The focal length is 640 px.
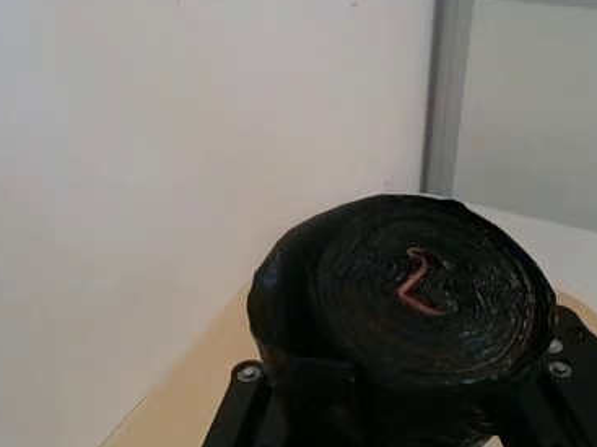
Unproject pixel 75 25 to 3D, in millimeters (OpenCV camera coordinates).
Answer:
(-86, -77, 267)

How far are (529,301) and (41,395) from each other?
0.247 metres

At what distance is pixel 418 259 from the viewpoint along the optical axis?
12.6 cm

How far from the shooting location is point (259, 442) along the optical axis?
0.140 m

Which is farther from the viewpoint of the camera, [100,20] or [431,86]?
[431,86]

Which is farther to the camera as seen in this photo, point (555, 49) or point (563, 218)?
point (563, 218)

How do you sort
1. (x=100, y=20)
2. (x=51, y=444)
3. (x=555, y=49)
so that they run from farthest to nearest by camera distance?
(x=555, y=49) > (x=51, y=444) > (x=100, y=20)

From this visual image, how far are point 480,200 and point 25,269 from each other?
2.046 feet

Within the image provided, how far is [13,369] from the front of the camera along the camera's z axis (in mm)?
280

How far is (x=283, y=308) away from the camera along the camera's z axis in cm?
12.1

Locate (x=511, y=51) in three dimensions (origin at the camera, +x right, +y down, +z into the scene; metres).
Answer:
(0.237, -0.192, 0.696)

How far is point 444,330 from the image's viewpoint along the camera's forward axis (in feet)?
0.385

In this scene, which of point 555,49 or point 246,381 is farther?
point 555,49

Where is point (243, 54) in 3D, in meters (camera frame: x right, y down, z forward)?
(-0.031, -0.097, 0.381)

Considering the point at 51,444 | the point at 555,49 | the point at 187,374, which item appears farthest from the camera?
the point at 555,49

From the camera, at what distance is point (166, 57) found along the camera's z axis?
321 millimetres

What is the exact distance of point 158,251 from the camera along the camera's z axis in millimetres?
351

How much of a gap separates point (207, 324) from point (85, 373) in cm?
10.6

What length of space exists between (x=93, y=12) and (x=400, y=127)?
0.465 meters

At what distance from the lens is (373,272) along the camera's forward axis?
0.407ft

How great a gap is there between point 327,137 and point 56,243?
279 mm

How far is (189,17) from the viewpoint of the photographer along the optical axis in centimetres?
32.9

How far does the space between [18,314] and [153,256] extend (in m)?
0.086
